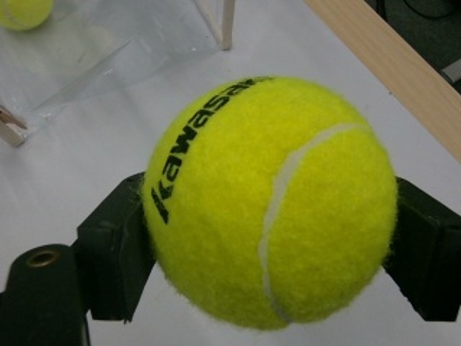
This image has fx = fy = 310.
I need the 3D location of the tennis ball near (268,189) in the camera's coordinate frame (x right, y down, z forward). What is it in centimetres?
(0.6, 0.3, 6.1)
